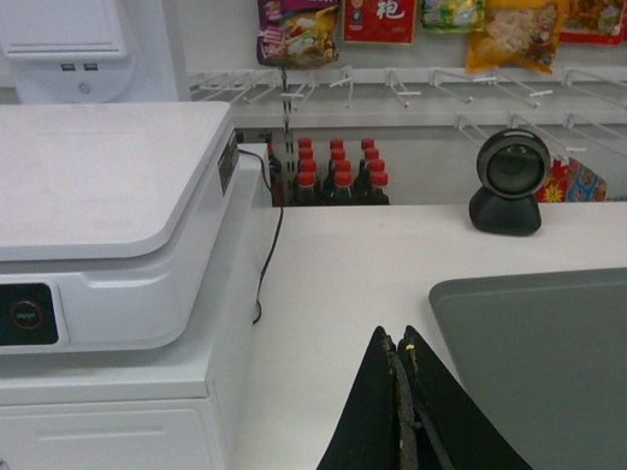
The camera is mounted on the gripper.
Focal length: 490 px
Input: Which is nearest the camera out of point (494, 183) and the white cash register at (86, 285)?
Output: the white cash register at (86, 285)
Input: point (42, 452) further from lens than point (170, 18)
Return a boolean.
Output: false
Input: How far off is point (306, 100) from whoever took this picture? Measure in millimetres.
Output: 1062 millimetres
